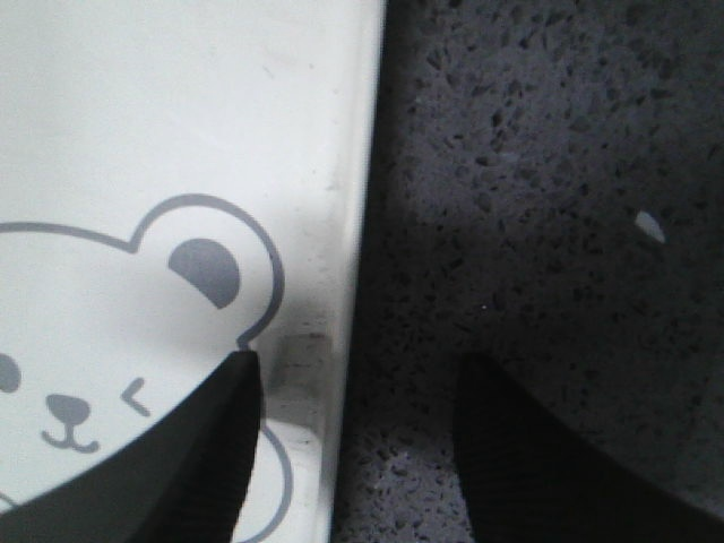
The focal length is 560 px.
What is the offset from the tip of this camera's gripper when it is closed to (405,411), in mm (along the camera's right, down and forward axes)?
(11, 7, 9)

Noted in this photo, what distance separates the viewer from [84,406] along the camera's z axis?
0.140 metres

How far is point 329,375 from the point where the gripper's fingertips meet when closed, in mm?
9

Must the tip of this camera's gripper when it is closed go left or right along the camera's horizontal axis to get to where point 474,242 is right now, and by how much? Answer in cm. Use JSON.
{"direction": "right", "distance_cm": 2.4}

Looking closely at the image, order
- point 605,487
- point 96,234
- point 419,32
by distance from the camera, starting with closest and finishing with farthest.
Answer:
point 605,487, point 419,32, point 96,234

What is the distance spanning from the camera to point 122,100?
116 mm

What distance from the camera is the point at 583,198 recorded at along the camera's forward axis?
0.109 metres

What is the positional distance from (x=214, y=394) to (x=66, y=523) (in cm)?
3.6

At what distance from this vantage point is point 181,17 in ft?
0.362

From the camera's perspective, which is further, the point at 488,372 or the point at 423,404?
the point at 423,404

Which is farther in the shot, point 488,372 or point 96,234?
point 96,234

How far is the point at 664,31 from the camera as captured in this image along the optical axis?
9.8 cm

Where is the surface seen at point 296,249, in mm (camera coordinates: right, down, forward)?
(-13, -1, 119)

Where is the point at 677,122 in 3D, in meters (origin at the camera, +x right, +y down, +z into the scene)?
(0.057, -0.023, 0.102)

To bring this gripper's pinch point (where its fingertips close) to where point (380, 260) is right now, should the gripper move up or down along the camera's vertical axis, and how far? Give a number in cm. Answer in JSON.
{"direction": "up", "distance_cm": 2.8}

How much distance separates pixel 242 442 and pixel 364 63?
0.073m

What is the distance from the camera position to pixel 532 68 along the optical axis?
0.104m

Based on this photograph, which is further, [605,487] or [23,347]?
[23,347]

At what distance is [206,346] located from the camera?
12.9 centimetres

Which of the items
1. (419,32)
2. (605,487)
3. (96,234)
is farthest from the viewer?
(96,234)

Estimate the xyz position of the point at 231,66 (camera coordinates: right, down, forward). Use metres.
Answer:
(-0.025, -0.037, 0.111)

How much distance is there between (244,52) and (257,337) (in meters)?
0.060

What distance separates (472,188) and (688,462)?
75 mm

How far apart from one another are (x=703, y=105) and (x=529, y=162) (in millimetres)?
31

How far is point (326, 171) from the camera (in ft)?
0.370

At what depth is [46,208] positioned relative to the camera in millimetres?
126

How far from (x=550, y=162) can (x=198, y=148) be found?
0.231 ft
